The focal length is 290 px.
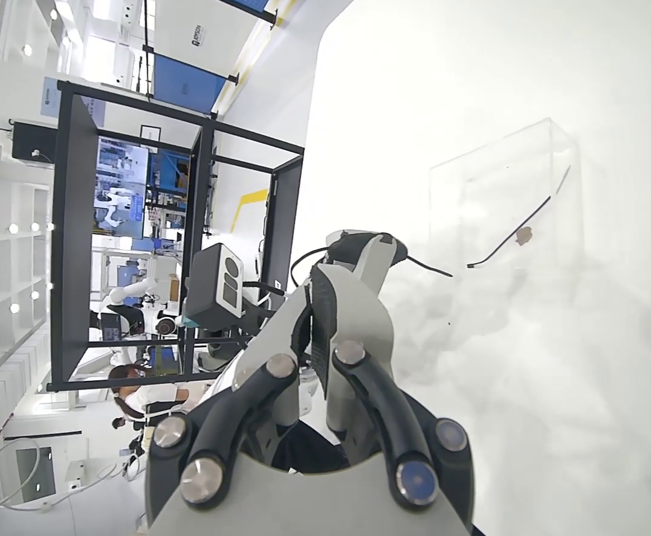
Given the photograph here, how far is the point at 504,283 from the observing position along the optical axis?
0.770 ft

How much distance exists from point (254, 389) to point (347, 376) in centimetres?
2.5

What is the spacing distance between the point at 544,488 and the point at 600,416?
0.068 metres

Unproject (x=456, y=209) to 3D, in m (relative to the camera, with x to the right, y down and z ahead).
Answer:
(0.120, -0.053, 0.277)

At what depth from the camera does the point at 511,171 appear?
0.235 meters

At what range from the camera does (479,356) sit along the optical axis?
248 millimetres

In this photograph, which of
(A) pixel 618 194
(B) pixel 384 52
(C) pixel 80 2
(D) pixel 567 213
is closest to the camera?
(A) pixel 618 194

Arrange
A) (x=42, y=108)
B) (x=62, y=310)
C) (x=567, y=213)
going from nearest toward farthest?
(x=567, y=213), (x=62, y=310), (x=42, y=108)

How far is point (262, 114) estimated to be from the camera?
2850 mm

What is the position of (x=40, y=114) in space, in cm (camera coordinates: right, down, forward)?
(-335.8, -179.2, 312.7)

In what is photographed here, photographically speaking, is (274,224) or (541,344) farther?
(274,224)

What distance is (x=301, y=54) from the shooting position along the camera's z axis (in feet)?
7.342

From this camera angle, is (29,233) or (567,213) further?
(29,233)

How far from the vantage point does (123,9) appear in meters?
3.367

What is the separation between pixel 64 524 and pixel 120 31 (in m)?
5.225

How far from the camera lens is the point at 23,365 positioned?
3.237m

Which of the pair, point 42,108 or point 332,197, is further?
point 42,108

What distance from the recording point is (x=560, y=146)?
0.205m

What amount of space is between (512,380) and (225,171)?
4344 millimetres

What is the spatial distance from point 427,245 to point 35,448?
15.758 ft

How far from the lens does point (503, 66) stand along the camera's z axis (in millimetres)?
245

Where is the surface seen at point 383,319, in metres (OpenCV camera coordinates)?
(0.017, 0.017, 0.092)
